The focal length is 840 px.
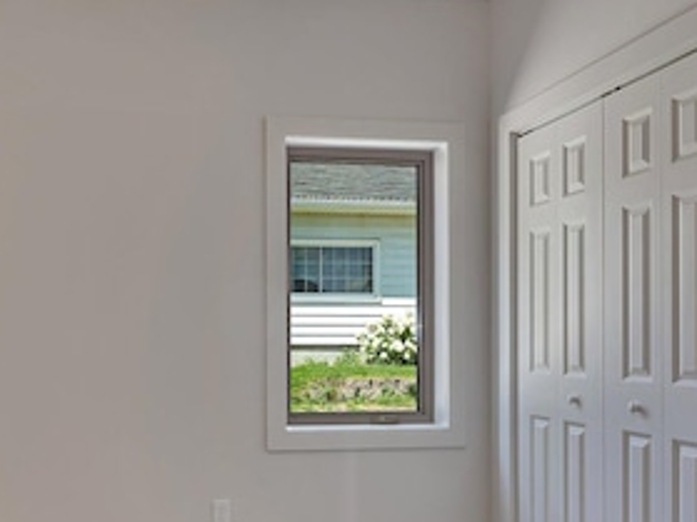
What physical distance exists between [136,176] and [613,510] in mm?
2306

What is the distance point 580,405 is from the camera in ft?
11.1

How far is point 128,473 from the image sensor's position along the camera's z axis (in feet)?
11.6

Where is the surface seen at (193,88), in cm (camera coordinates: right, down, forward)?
(-70, -76, 376)

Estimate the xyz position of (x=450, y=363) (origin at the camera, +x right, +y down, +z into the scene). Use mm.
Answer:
(455, 483, 4022)

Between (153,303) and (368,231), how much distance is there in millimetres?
1120

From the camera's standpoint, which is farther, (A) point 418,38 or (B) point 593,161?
(A) point 418,38

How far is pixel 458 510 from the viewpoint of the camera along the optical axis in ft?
13.1

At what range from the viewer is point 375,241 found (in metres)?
4.14

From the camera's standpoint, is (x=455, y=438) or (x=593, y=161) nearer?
(x=593, y=161)

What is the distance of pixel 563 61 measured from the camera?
11.8 feet

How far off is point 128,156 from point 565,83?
1799 mm

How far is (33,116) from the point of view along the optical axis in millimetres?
3520

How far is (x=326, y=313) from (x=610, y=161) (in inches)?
55.8

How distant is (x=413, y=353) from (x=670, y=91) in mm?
1707

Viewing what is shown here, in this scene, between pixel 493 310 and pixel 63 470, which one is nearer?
pixel 63 470

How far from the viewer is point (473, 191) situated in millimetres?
4127

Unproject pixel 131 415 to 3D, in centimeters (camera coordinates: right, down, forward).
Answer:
(-95, 68, 354)

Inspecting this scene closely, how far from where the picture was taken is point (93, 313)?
11.6ft

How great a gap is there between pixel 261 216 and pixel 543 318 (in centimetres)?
128

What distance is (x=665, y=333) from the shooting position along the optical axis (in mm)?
2932
